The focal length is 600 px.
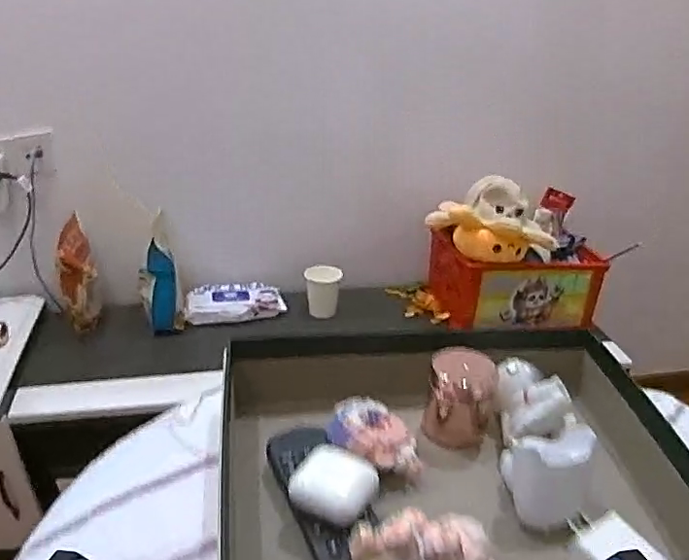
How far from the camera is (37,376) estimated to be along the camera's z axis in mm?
971

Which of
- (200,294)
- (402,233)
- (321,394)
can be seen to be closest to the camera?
(321,394)

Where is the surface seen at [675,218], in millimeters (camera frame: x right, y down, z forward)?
(890, -199, 1446)

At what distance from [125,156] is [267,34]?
1.180 feet

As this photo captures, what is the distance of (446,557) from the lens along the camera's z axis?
0.266m

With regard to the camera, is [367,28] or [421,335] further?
[367,28]

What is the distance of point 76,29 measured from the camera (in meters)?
0.989

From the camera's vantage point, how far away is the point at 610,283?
1.490m

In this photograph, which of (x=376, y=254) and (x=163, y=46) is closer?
(x=163, y=46)

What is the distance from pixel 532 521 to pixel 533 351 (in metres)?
0.157

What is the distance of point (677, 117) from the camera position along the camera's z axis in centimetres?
131.9

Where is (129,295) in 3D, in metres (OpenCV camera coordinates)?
(-0.458, 0.022, 1.227)

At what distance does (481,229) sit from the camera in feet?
3.508

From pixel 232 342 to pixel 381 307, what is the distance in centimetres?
86.0

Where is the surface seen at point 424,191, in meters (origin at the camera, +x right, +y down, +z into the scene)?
(0.170, -0.194, 1.280)

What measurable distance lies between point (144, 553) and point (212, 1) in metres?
1.009

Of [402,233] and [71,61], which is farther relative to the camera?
[402,233]

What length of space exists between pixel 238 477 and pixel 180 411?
0.290 ft

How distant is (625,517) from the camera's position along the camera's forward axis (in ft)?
1.106

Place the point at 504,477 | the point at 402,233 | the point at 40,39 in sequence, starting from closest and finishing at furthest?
the point at 504,477, the point at 40,39, the point at 402,233

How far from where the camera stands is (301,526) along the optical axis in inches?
12.52

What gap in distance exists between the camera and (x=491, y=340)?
44.1cm

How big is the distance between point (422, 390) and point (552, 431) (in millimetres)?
107
